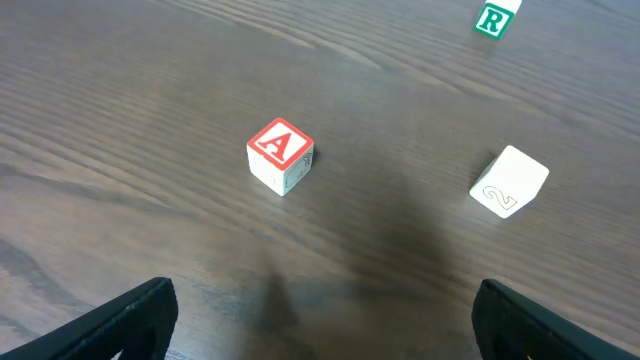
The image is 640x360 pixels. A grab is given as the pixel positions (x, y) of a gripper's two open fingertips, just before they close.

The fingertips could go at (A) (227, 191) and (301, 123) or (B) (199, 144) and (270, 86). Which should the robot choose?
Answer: A

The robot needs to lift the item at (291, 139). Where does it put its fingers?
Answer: [[242, 205], [315, 131]]

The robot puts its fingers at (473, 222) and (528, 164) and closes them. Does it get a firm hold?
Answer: Yes

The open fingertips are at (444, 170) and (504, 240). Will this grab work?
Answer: No

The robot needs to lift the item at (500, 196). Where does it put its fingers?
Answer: [[466, 165], [533, 212]]

